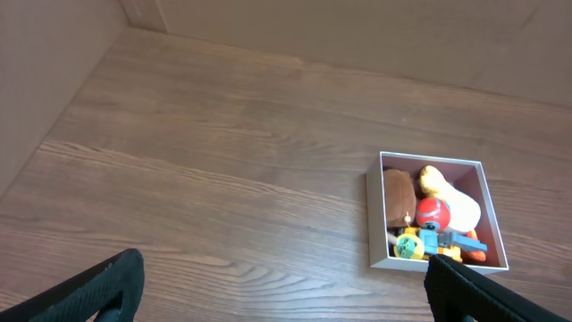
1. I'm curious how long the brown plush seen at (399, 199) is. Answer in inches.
3.9in
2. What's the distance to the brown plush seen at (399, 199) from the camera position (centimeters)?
50.0cm
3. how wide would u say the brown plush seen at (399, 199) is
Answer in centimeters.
5.3cm
